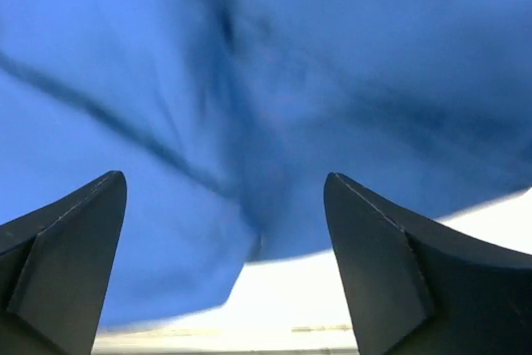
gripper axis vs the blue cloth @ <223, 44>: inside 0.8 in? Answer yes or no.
no
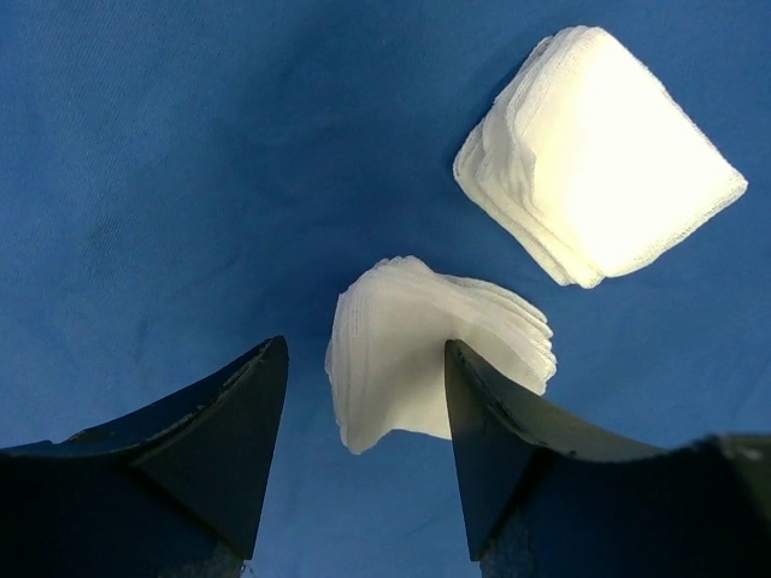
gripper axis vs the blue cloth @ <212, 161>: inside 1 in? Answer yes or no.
no
